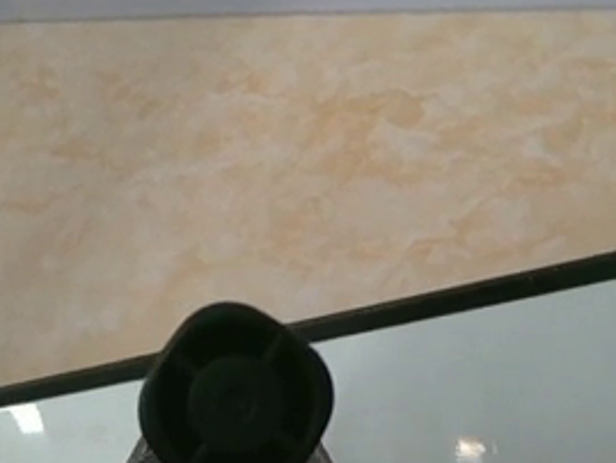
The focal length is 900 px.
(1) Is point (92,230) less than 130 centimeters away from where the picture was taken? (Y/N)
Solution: Y
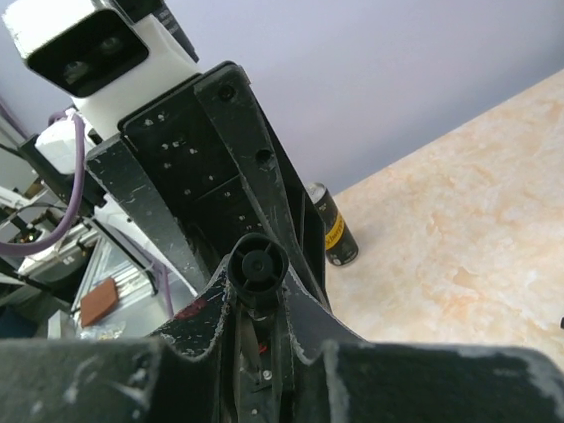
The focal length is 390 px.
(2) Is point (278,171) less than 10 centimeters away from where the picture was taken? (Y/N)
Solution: N
